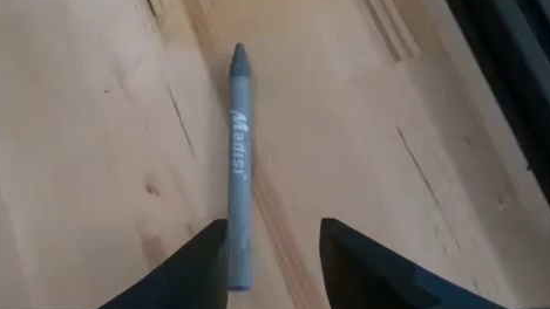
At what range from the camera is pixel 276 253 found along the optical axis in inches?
5.26

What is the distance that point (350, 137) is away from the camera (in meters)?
0.143

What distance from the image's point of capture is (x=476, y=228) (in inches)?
5.46

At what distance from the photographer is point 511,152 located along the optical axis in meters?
0.145

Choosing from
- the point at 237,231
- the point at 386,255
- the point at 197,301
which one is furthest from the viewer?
the point at 237,231

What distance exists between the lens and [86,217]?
13.3 cm

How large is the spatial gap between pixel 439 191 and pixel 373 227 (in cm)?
2.7

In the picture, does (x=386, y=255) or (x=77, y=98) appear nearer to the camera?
(x=386, y=255)

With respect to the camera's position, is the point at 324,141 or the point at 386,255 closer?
the point at 386,255

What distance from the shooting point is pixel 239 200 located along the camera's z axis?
132 millimetres

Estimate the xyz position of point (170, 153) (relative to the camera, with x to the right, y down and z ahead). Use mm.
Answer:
(-39, 0, 139)

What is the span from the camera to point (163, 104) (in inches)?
5.61

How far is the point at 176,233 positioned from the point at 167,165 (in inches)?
0.99

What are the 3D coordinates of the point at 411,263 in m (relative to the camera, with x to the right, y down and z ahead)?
(0.028, 0.023, 0.079)

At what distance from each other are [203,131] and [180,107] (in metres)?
0.013

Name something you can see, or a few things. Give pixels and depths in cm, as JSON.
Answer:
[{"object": "grey crayon", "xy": [238, 162], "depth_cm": 13.4}]

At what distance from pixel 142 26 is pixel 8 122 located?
6.4 centimetres

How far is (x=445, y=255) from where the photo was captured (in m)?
0.136
